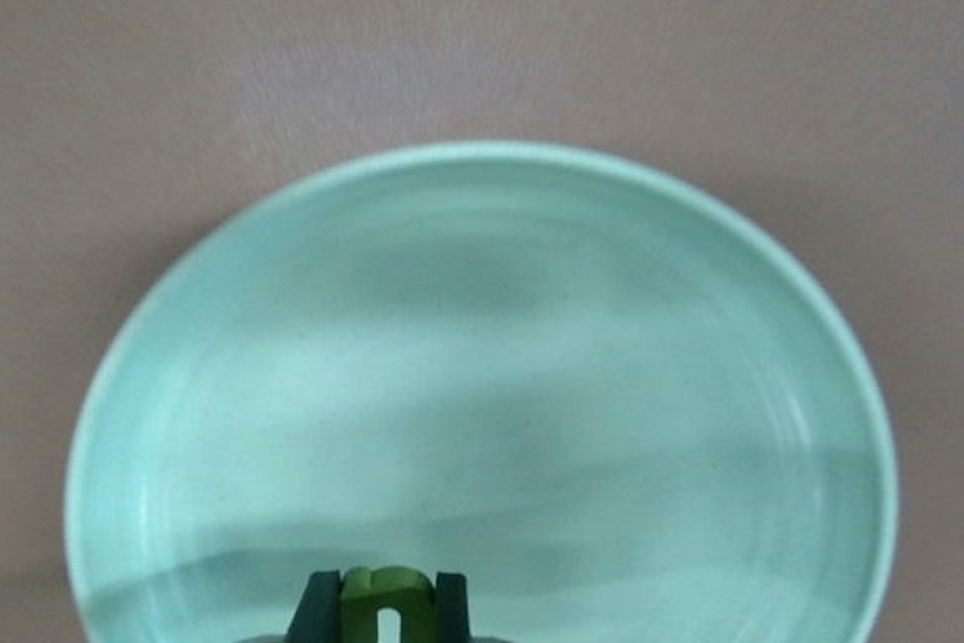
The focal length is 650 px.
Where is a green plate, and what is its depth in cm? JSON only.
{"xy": [528, 376], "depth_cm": 16.4}
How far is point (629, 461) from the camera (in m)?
0.170
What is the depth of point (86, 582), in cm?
15.5
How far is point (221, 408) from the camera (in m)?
0.162
